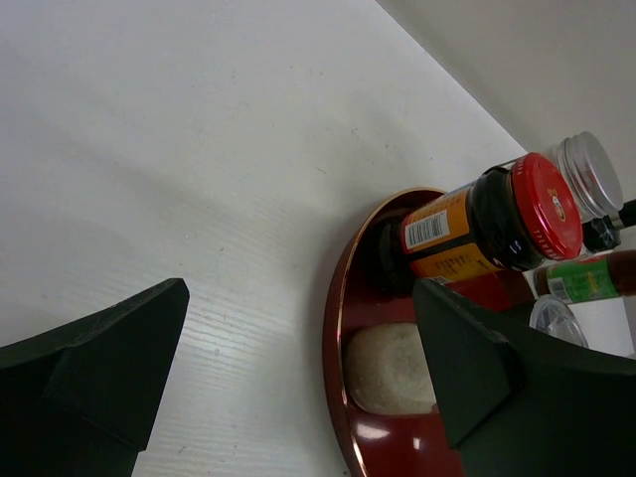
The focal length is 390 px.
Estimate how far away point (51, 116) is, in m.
0.202
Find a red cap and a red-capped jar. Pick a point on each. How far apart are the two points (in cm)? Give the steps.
Red cap: pixel (547, 204), depth ≈ 21.3 cm
Red-capped jar: pixel (513, 219), depth ≈ 21.3 cm
Gap across the image ≈ 2.1 cm
Depth gap = 21.3 − 21.3 = 0.0 cm
Distance = √(gap across the image² + depth gap²) = √(2.1² + 0.0²) = 2.1 cm
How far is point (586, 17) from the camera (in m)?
0.451
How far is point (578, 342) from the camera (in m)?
0.192
